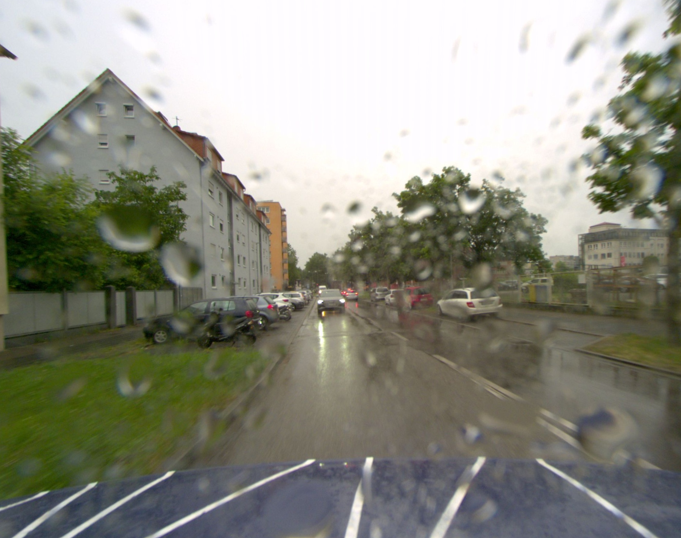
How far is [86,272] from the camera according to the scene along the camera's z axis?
1392cm

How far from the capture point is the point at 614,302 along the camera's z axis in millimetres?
13407

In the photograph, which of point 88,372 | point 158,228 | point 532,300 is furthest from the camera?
point 158,228

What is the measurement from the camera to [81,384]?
5.99 m

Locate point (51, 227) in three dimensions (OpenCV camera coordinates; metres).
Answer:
(-9.36, -1.30, 11.97)

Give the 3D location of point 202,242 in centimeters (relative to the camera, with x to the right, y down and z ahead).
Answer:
(-1094, -206, 2829)

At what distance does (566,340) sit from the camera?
29.0 feet

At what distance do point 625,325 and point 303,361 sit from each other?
10.7 meters

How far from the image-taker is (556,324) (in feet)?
38.8

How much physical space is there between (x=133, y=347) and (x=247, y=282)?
110ft

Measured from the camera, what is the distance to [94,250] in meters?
13.5

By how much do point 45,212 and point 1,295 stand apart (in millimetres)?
2823

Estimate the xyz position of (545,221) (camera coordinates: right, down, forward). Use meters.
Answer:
(18.55, -4.25, 28.48)

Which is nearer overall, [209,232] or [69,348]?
[69,348]

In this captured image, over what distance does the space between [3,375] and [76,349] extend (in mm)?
3465

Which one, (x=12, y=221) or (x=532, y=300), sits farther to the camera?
(x=532, y=300)

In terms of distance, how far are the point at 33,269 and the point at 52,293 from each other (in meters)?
1.16

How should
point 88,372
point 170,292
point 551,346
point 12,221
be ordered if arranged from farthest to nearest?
1. point 170,292
2. point 12,221
3. point 551,346
4. point 88,372

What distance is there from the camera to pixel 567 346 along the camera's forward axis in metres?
8.27

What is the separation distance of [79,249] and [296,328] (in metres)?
8.16

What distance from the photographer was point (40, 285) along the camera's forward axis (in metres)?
12.6

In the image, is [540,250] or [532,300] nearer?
[532,300]

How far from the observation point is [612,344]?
7.78 m
